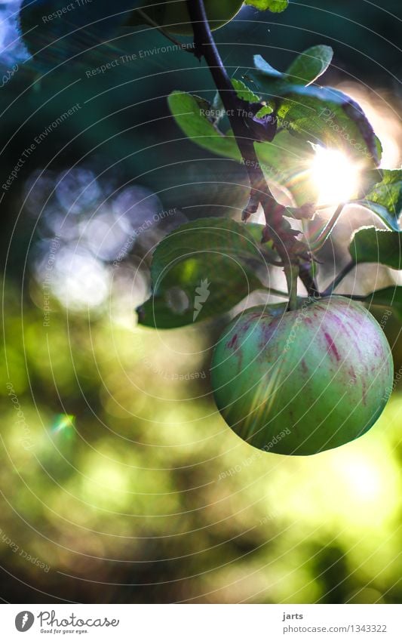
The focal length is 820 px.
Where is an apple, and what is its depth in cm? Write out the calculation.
Location: (302, 376)
Opposite edges: (214, 391), (391, 359)
Apparent size = √((391 − 214)² + (391 − 359)²) = 180 px
Actual size ≈ 7.4 cm
Distance from the camera = focal length × actual size ÷ apparent size = 820 × 7.4 ÷ 180 = 33.7 cm
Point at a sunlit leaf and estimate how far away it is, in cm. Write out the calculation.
Location: (328, 121)
Opposite edges: (281, 95), (378, 148)
Apparent size = √((378 − 281)² + (148 − 95)²) = 111 px
Actual size ≈ 4.1 cm
Distance from the camera = focal length × actual size ÷ apparent size = 820 × 4.1 ÷ 111 = 30.3 cm
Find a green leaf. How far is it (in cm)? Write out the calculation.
Location: (202, 272)
Opposite edges: (139, 321), (259, 226)
Apparent size = √((259 − 139)² + (321 − 226)²) = 153 px
Actual size ≈ 6.9 cm
Distance from the camera = focal length × actual size ÷ apparent size = 820 × 6.9 ÷ 153 = 37.0 cm
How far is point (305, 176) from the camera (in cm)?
36.5
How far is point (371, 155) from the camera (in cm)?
30.8
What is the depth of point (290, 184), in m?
0.369
